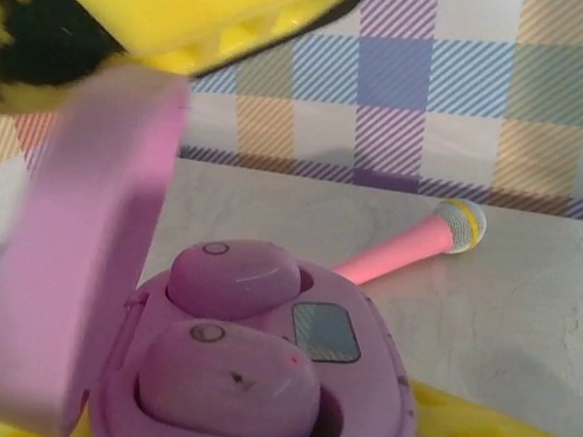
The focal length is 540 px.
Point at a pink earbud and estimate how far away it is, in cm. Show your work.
Pixel: (237, 382)
Edge pixels: (146, 354), (317, 412)
Span in pixels = √((317 - 146)² + (412 - 354)²) = 181 px
Physical span ≈ 2.1 cm
Distance from the camera = focal length × physical span / span in pixels = 540 × 2.1 / 181 = 6.3 cm
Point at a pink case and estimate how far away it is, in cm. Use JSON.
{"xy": [72, 326], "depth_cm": 4.6}
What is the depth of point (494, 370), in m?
0.394
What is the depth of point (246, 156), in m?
0.815
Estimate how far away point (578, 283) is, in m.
0.476
